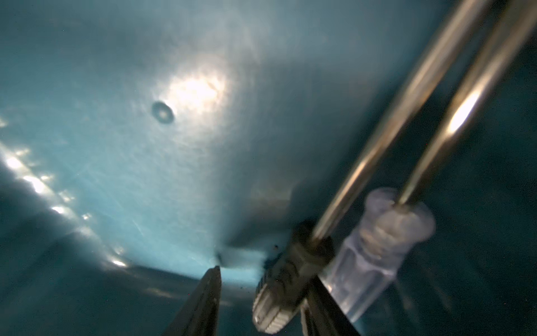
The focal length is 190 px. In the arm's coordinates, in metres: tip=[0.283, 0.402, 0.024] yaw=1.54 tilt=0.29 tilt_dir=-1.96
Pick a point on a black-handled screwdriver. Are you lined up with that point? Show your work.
Black-handled screwdriver: at (282, 286)
Going straight down, the gripper lands at: (262, 277)
Gap right in the picture ~ 0.012 m
Gap up in the picture ~ 0.010 m, ignoring height (the point only appears below the landing spot because of the viewpoint)
Picture right, in the arm's axes = (cos(yaw), sin(yaw)) = (cos(1.54), sin(1.54)) = (0.031, 1.000)
Picture up, in the arm's axes = (-sin(yaw), cos(yaw)) = (-1.000, 0.031)
Move = gap right * picture right + gap up * picture up = 0.012 * (0.031, 1.000) + 0.010 * (-1.000, 0.031) = (-0.010, 0.012) m
Target = tip + move = (0.283, 0.402) + (-0.010, 0.012) = (0.273, 0.414) m
Distance to move = sqrt((-0.010)**2 + 0.012**2) = 0.016 m
Lined up (within 0.02 m)? 0.016 < 0.02, so yes
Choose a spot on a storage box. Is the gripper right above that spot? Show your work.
Storage box: at (139, 151)
Going straight down, the gripper lands at: (262, 277)
Gap right in the picture ~ -0.042 m
Gap up in the picture ~ 0.064 m
Picture right, in the arm's axes = (cos(yaw), sin(yaw)) = (cos(1.54), sin(1.54)) = (0.031, 1.000)
Picture up, in the arm's axes = (-sin(yaw), cos(yaw)) = (-1.000, 0.031)
Move = gap right * picture right + gap up * picture up = -0.042 * (0.031, 1.000) + 0.064 * (-1.000, 0.031) = (-0.065, -0.040) m
Target = tip + move = (0.283, 0.402) + (-0.065, -0.040) = (0.218, 0.362) m
Distance to move = sqrt((-0.065)**2 + (-0.040)**2) = 0.076 m
Lined up (within 0.02 m)? 0.076 >= 0.02, so no
